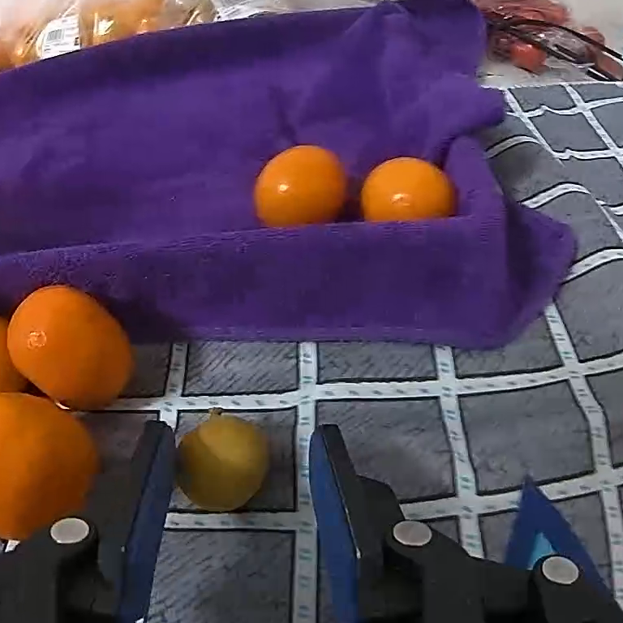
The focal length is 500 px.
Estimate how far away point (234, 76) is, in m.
0.278
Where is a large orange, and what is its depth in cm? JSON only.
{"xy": [65, 340], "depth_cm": 13.5}
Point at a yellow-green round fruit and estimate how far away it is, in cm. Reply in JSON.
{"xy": [223, 464], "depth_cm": 10.4}
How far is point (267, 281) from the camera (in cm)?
14.5
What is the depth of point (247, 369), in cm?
15.6
